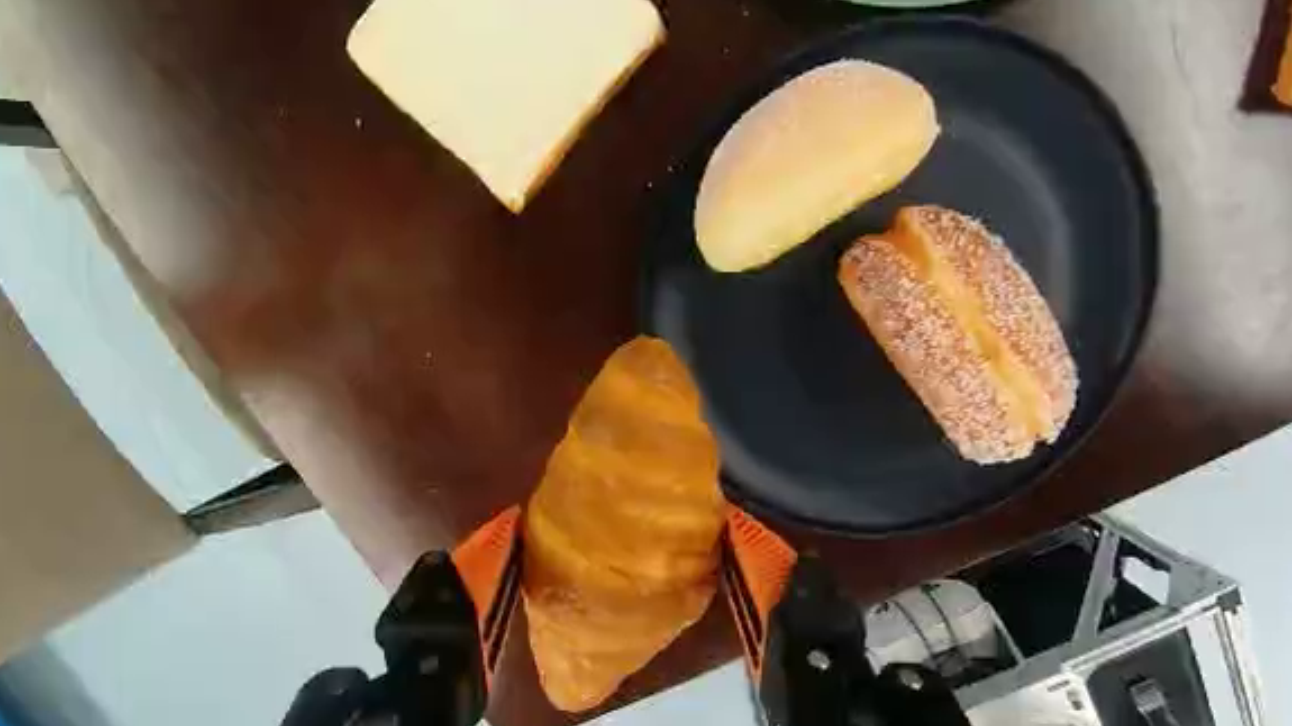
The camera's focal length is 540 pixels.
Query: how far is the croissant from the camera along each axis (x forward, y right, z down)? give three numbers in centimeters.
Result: (15.8, 0.0, 1.4)
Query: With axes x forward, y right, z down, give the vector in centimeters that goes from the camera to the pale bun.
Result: (22.1, 7.9, -12.1)
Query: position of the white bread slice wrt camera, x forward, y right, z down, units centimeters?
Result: (25.2, -5.5, -19.2)
